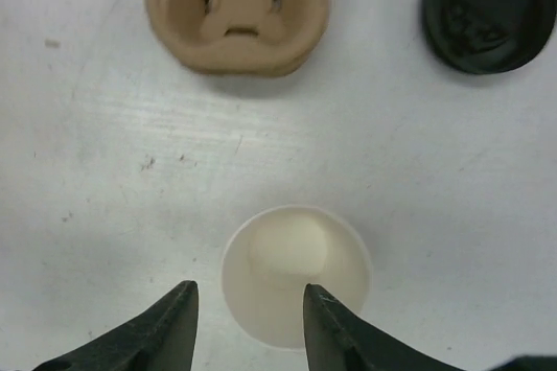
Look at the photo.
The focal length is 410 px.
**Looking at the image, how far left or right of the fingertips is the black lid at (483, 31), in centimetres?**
15.9 centimetres to the right

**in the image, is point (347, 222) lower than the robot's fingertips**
no

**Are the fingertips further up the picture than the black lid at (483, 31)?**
no

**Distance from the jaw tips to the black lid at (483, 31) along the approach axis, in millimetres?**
around 208 millimetres

